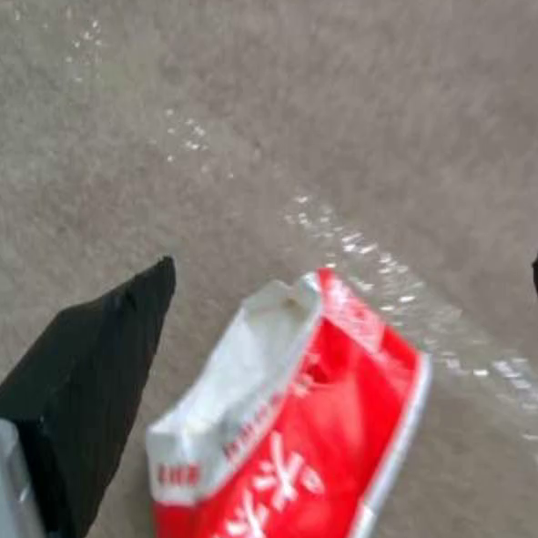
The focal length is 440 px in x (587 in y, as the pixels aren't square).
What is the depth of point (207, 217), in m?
0.26
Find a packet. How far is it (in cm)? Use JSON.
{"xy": [293, 440], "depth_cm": 19.3}
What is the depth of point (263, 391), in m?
0.19
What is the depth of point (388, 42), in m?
0.34
